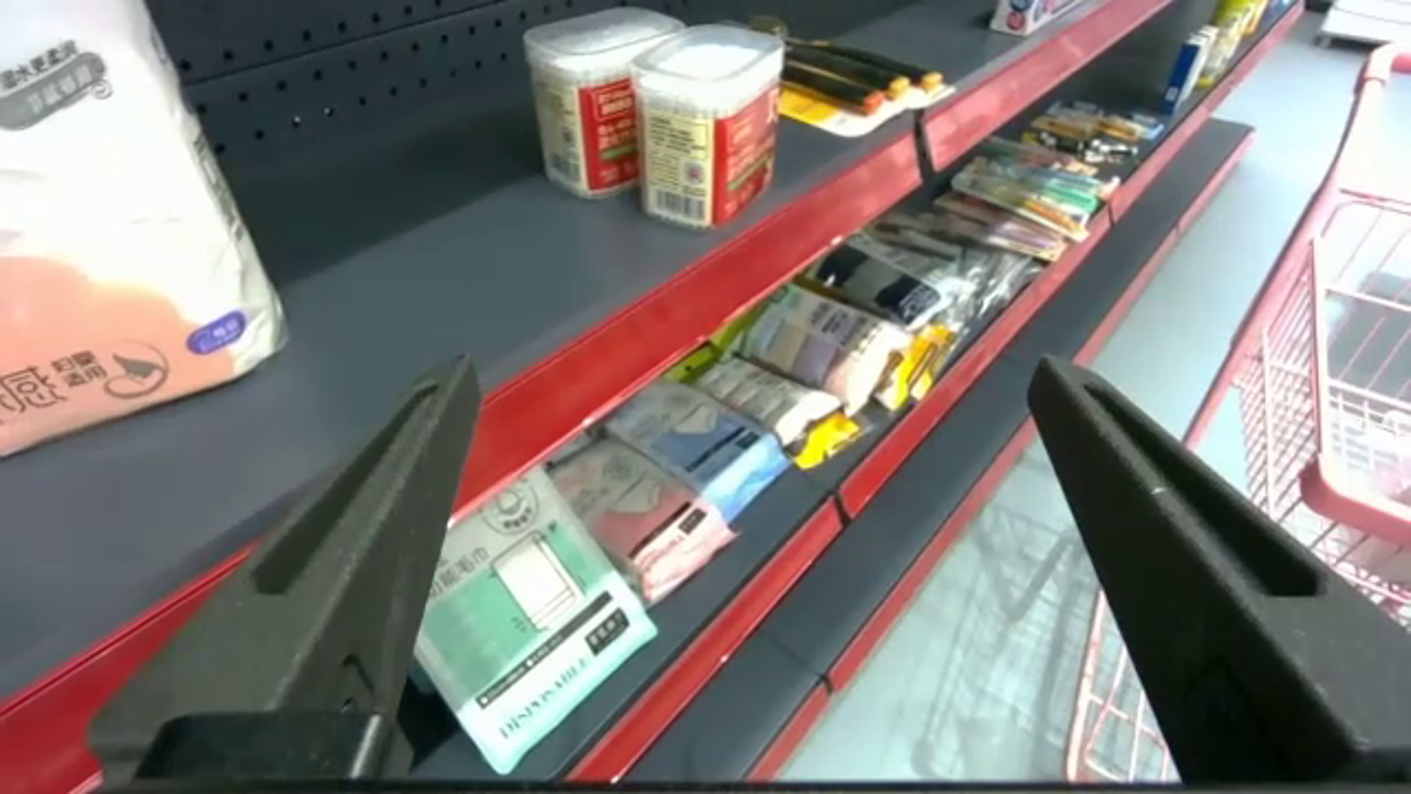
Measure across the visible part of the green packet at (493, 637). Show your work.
True span ~ 17.2 cm
Opposite edges: (432, 683), (604, 555)
Apparent span = sqrt((604 - 432)**2 + (683 - 555)**2) = 214 px
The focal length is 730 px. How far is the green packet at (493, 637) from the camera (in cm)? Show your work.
Depth = focal length * true span / apparent span = 730 * 17.2 / 214 = 58.7 cm
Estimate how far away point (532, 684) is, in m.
0.601
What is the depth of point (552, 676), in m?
0.610
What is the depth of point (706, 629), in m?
0.689
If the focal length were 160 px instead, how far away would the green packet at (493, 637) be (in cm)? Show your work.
Depth = focal length * true span / apparent span = 160 * 17.2 / 214 = 12.9 cm
